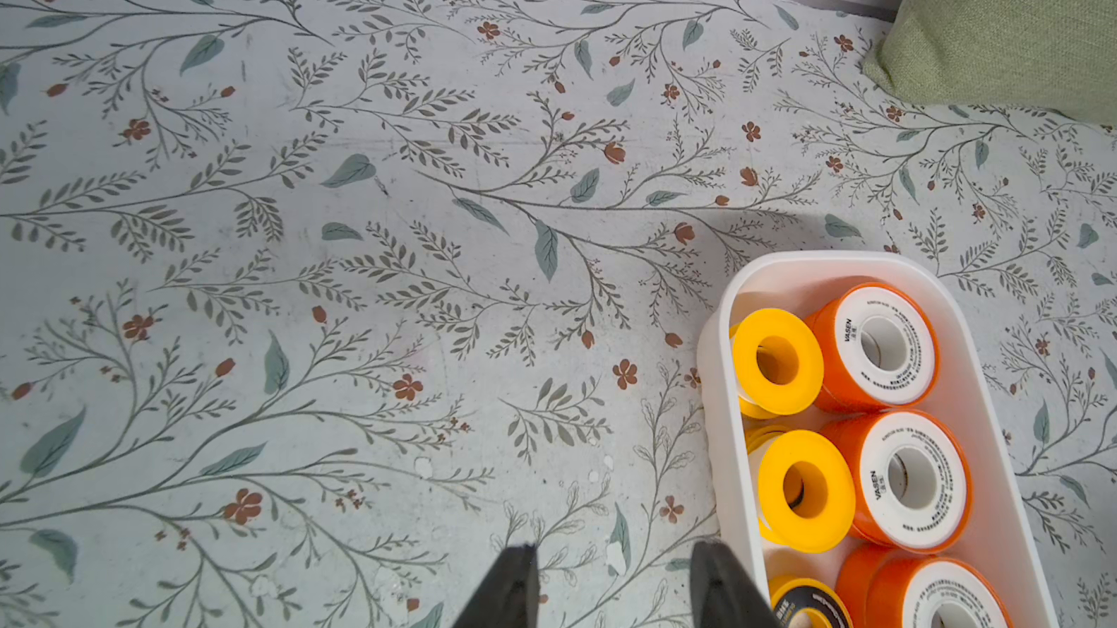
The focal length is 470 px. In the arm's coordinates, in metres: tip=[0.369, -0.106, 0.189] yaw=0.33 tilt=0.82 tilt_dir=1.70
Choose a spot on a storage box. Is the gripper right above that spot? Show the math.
Storage box: at (998, 468)
Spot straight below the gripper: (557, 510)
Gap right in the image: about 0.242 m
Gap up in the image: about 0.020 m
Image right, in the arm's axes = (cos(yaw), sin(yaw)) = (cos(0.33), sin(0.33)) = (0.946, 0.324)
Image up, in the arm's axes = (-sin(yaw), cos(yaw)) = (-0.324, 0.946)
Move = gap right * image right + gap up * image up = 0.242 * (0.946, 0.324) + 0.020 * (-0.324, 0.946) = (0.222, 0.097) m
Target = tip + move = (0.369, -0.106) + (0.222, 0.097) = (0.591, -0.009) m
Length of the move = sqrt(0.222^2 + 0.097^2) = 0.242 m
Lined up (within 0.02 m)? 0.242 >= 0.02, so no
